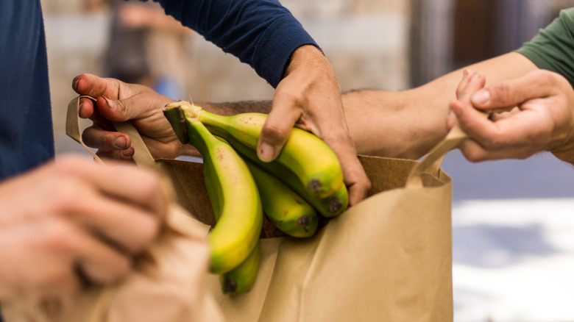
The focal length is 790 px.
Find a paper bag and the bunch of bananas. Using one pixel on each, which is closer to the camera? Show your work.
Paper bag: pixel (343, 253), depth ≈ 76.0 cm
Bunch of bananas: pixel (257, 186), depth ≈ 89.5 cm
Depths: 76.0 < 89.5
Closer to the camera: paper bag
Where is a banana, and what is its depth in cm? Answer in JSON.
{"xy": [223, 193], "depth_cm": 82.9}
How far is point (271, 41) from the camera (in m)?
1.02
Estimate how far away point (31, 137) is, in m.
0.83
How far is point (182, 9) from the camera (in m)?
1.13
